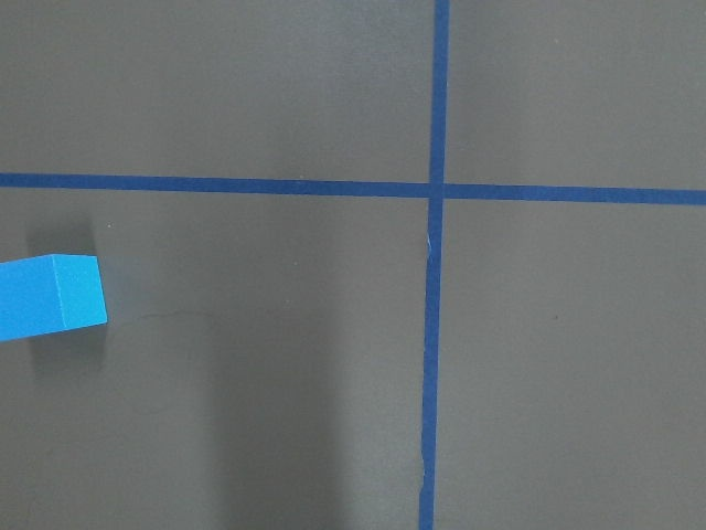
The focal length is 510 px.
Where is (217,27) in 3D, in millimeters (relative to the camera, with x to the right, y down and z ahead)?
(-95, -166, 358)

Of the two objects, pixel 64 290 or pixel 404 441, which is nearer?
pixel 64 290

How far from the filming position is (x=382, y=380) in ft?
1.17

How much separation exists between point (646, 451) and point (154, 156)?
39.9cm

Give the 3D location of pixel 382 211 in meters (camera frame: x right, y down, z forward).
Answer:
(0.020, -0.036, 0.354)

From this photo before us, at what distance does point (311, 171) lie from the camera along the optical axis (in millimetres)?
356

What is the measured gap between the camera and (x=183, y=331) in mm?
362

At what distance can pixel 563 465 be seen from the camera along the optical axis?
0.35 metres

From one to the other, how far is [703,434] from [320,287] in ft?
0.92

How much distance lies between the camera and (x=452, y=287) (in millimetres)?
352

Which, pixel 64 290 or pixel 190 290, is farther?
pixel 190 290

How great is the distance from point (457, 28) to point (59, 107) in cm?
28.7

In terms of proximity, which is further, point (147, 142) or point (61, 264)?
point (147, 142)

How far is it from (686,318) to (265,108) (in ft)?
1.06

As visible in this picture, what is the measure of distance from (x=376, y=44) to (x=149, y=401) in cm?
29.8

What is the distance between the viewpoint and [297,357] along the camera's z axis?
0.36 metres

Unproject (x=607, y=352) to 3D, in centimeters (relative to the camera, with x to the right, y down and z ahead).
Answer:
(17.4, 6.1, 34.8)

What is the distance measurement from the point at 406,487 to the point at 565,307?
16.7 cm

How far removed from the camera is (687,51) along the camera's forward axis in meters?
0.34

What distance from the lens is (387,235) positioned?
354 millimetres

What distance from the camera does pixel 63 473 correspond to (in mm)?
367
